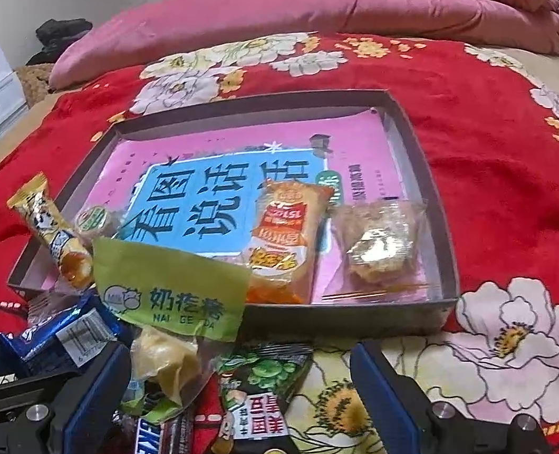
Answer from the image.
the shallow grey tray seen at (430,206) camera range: 18.9cm
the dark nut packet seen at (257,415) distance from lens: 12.0cm
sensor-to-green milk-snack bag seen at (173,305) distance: 14.3cm
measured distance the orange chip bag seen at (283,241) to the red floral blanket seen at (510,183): 19.3cm
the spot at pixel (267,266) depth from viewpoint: 17.0cm
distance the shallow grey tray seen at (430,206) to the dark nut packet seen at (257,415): 15.6cm
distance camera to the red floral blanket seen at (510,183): 21.1cm
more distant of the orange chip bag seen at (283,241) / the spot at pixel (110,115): the spot at pixel (110,115)
